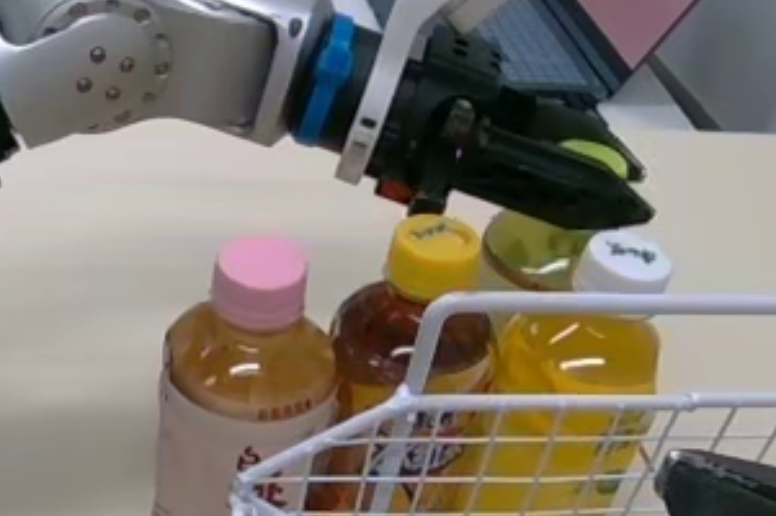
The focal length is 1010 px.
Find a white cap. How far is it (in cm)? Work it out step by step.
Location: (622, 261)
Endpoints: (578, 261), (669, 261)
Apparent size = 669 − 578 = 91 px
Real size ≈ 3.0 cm
Distance = focal length × real size ÷ apparent size = 1010 × 3.0 ÷ 91 = 33.3 cm
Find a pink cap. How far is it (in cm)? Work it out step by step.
Location: (256, 274)
Endpoints: (212, 283), (305, 283)
Apparent size = 305 − 212 = 93 px
Real size ≈ 3.0 cm
Distance = focal length × real size ÷ apparent size = 1010 × 3.0 ÷ 93 = 32.6 cm
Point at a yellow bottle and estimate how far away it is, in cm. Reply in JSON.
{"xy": [565, 352], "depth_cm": 35.2}
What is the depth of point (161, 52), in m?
0.365
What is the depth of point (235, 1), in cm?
36.8
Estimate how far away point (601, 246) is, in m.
0.345
